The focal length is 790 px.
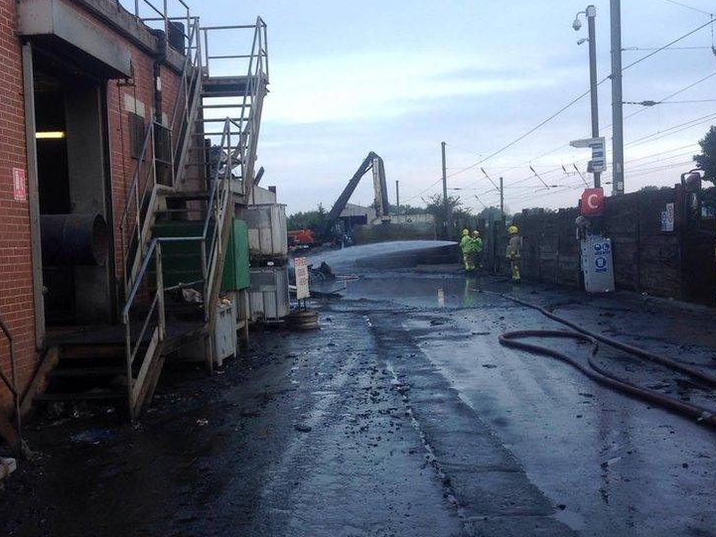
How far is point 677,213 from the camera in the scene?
34.4 ft

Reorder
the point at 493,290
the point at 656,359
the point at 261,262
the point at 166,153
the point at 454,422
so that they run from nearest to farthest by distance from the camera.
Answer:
the point at 454,422, the point at 656,359, the point at 166,153, the point at 261,262, the point at 493,290

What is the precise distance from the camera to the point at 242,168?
14118mm

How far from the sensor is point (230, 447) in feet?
23.7

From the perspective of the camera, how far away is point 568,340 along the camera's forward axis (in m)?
13.2

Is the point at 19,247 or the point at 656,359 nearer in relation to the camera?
the point at 19,247

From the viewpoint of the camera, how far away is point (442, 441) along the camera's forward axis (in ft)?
23.4

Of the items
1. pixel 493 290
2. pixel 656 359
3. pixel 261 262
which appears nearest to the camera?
pixel 656 359

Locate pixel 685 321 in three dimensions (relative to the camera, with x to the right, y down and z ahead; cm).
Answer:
(624, 100, 1500)

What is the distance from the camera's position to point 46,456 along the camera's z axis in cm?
699

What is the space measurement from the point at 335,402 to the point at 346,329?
279 inches

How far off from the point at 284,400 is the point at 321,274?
70.8ft

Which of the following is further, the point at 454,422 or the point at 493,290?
the point at 493,290

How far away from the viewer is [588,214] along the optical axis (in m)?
21.9

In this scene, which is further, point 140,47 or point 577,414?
point 140,47

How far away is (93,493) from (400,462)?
2434 millimetres

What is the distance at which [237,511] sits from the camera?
5506mm

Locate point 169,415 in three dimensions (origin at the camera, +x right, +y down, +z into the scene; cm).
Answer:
(-206, 160, 856)

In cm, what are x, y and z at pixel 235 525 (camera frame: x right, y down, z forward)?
(-82, 172, 524)

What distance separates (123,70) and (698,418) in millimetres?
8147

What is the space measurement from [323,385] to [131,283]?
321cm

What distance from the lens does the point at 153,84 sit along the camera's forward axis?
13.0 m

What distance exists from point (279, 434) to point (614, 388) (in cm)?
404
